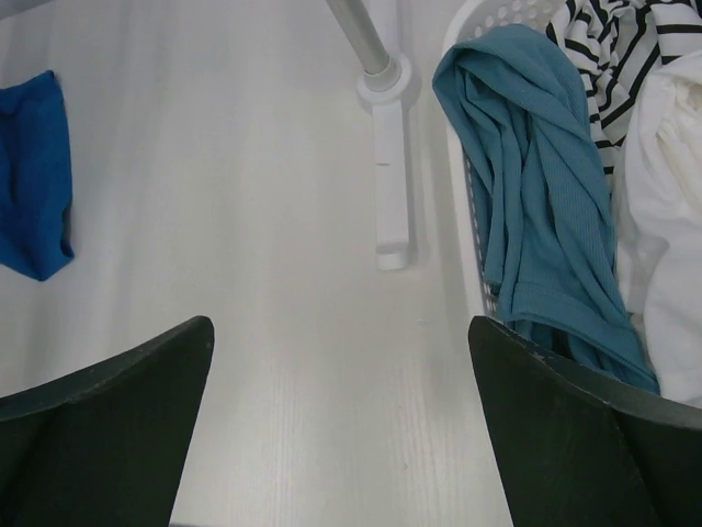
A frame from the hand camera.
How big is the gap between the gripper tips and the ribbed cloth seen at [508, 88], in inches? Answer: Roughly 8.5 inches.
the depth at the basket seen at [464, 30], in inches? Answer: Roughly 12.8 inches.
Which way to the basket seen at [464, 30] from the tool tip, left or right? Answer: Right.
